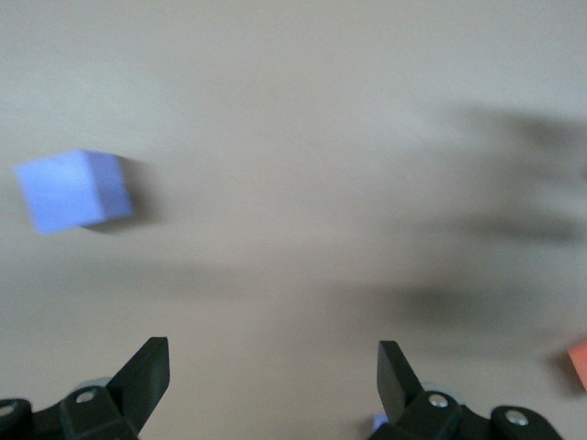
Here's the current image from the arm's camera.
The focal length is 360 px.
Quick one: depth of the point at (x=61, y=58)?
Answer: The point at (x=61, y=58) lies at roughly 336 millimeters from the camera.
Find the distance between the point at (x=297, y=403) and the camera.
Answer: Along the camera's viewing axis, the point at (x=297, y=403) is 397 millimeters out.
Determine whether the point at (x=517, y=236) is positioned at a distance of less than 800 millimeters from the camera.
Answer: Yes
